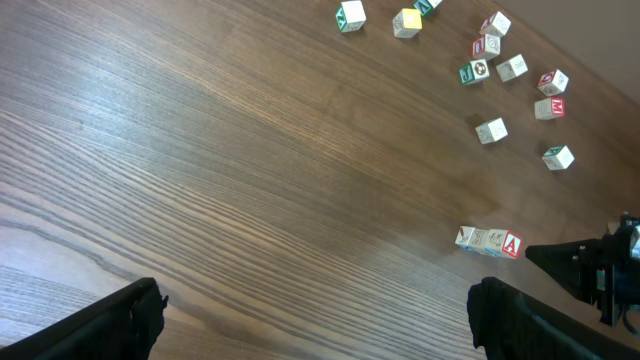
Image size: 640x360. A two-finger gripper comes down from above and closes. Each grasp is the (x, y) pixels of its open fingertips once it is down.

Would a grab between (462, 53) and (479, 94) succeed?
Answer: Yes

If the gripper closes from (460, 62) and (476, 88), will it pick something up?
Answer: Yes

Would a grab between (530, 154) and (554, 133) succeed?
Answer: No

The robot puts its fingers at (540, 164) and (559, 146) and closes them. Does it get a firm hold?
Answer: Yes

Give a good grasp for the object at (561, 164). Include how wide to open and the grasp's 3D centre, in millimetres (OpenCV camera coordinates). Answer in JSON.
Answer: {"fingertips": [[540, 169], [562, 144]], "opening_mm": 74, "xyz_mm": [409, -42, 568]}

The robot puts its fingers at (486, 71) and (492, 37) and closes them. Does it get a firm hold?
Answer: No

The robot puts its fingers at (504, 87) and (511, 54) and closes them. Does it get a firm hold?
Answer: Yes

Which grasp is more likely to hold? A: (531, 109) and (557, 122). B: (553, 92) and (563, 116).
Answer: A

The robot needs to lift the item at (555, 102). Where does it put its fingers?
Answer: [[540, 97], [549, 122]]

